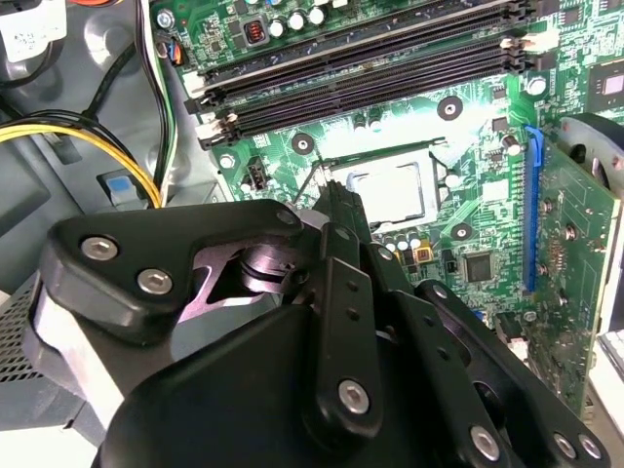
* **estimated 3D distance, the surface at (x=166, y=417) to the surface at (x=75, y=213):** 24cm
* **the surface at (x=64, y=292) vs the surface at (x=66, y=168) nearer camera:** the surface at (x=64, y=292)
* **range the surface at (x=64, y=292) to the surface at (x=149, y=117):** 17cm
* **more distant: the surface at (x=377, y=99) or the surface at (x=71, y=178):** the surface at (x=71, y=178)
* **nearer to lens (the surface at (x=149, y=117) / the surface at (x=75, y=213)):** the surface at (x=149, y=117)
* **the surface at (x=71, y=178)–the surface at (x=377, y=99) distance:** 19cm
